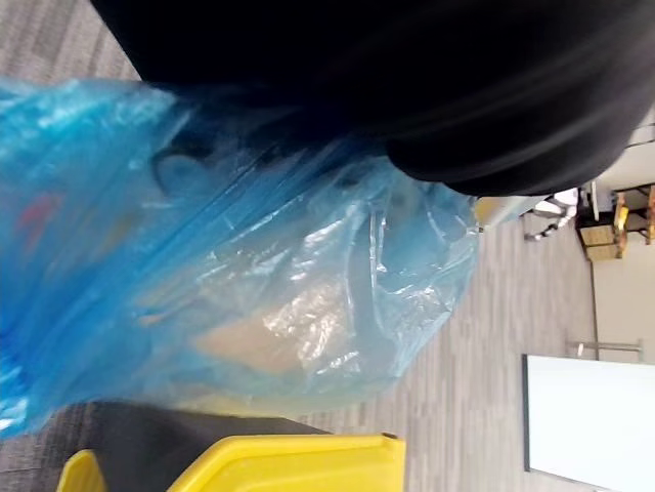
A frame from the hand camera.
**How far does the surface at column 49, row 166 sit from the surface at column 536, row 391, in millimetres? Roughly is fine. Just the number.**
2875

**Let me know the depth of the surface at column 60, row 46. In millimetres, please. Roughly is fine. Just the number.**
486

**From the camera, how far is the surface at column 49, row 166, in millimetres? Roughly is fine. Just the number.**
76

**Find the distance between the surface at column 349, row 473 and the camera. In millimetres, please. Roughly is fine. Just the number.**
330

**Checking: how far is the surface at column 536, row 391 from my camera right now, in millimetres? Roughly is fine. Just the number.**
2275

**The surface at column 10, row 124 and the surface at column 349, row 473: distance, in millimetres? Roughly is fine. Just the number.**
378

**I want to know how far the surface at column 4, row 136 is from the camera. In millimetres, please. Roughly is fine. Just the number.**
71

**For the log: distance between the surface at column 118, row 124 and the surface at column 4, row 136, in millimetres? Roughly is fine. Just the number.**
24

